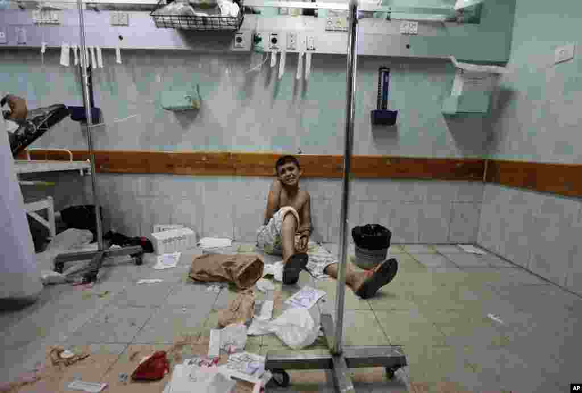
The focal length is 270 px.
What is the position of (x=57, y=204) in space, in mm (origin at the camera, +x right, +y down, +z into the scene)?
(-2229, 73, 2568)

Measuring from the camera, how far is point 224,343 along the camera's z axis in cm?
122

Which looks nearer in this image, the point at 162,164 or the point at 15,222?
the point at 15,222

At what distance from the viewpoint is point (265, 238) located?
217 cm

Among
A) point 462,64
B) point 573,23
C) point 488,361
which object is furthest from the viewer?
point 462,64

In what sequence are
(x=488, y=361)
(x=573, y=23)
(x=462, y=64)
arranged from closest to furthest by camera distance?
(x=488, y=361) → (x=573, y=23) → (x=462, y=64)

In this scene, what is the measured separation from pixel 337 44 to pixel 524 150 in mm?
1746

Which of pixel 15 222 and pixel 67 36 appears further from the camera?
pixel 67 36

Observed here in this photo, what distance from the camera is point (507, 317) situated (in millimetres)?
1491

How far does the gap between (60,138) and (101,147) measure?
386 mm

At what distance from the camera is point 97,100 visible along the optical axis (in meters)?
2.43

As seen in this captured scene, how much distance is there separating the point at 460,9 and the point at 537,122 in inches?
45.7

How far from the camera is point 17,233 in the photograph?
4.13 ft

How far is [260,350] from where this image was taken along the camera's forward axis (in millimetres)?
1200

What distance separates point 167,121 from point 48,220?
1.30 m

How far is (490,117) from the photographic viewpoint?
8.24 ft

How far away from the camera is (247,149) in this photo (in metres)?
2.52

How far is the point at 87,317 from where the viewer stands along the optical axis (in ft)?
4.64

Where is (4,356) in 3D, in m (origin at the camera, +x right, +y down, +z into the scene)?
(-1.20, 0.68, 1.13)

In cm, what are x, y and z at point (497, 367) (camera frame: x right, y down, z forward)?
(88, 73, 115)

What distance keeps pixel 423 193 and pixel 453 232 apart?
1.66ft

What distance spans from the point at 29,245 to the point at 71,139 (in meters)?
1.58
